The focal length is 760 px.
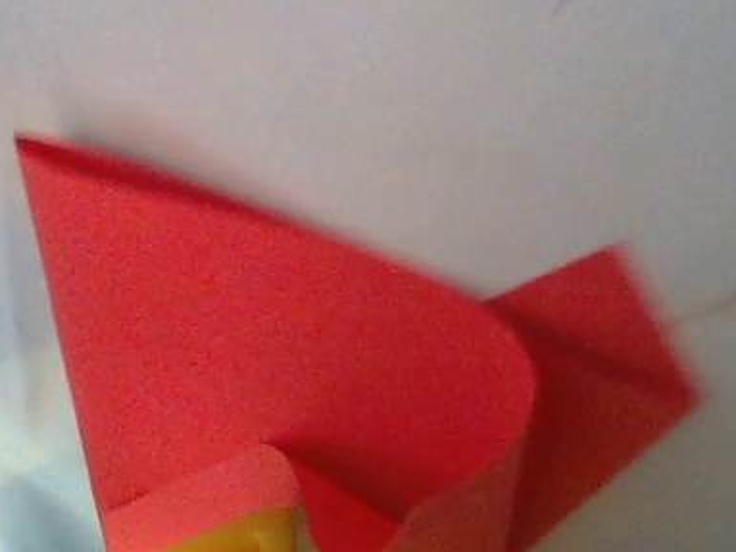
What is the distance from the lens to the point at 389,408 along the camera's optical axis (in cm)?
7.5

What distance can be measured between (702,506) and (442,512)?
0.025m

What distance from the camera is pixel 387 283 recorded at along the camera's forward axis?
0.070 metres

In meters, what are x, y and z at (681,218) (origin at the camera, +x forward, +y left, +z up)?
(0.052, -0.020, 0.004)

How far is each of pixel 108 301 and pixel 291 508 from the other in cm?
3.6

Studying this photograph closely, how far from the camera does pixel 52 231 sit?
0.321 feet

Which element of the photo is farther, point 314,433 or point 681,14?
point 314,433

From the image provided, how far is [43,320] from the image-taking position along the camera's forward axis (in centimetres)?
13.5

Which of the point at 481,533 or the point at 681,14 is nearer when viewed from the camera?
the point at 681,14

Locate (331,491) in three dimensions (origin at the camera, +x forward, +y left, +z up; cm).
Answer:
(8.6, 0.4, -2.4)

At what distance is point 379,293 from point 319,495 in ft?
0.094

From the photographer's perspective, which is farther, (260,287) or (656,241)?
(260,287)

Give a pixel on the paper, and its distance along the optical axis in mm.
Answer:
(254,314), 83 mm

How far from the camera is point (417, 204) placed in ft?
0.217

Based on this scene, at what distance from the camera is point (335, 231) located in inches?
2.91

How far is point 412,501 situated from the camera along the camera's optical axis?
7.8 cm

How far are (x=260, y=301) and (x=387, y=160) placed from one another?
24 millimetres

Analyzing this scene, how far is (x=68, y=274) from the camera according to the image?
0.326ft
